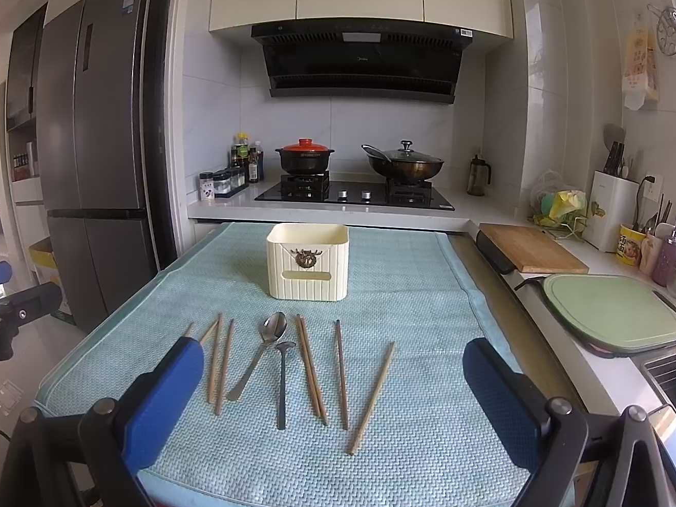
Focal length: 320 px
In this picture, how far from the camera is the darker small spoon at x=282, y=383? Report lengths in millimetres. 403 mm
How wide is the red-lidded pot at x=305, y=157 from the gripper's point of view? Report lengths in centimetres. 20.5 cm
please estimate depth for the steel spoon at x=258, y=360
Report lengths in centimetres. 46.0 cm
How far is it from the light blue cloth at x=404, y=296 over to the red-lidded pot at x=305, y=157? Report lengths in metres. 0.788 m
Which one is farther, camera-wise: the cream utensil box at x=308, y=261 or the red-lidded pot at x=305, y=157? the red-lidded pot
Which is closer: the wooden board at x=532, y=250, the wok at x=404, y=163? the wooden board
